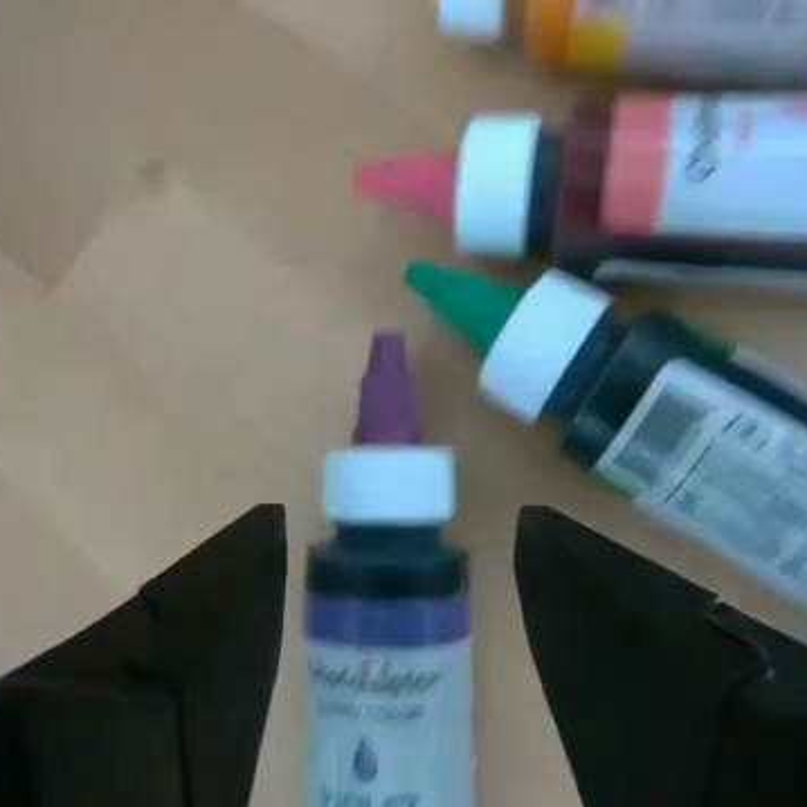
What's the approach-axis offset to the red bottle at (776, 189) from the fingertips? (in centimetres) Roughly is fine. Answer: 3
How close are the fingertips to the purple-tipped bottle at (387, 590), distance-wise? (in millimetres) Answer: 25
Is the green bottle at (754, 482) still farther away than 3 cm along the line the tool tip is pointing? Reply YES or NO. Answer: NO
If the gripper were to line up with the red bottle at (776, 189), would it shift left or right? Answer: right
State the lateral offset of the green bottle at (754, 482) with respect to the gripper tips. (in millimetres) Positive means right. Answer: 61
